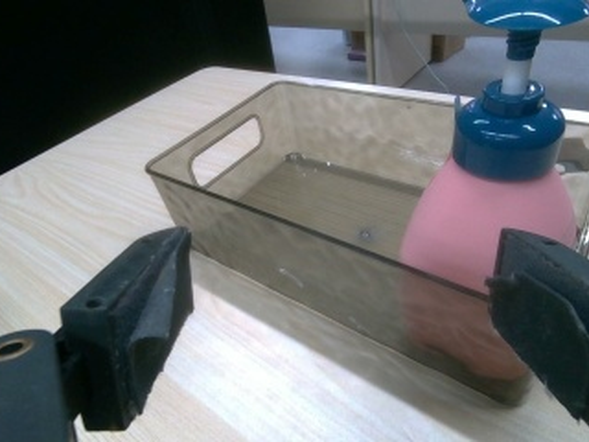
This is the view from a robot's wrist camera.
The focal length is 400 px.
Operator: Find which of the spot at pixel <161, 78> and the spot at pixel <286, 131> lies farther from the camera. Use a full sentence.
Robot: Between the spot at pixel <161, 78> and the spot at pixel <286, 131>, the more distant from the lens is the spot at pixel <161, 78>.
Operator: Give the depth of the spot at pixel <450, 185> relative to the camera. Report lengths in centimetres. Use a full sentence.
Robot: Relative to the camera, the spot at pixel <450, 185> sits at a depth of 16 cm.
Operator: Less than 8 cm between the lens and the spot at pixel <468, 155>?
Robot: No.
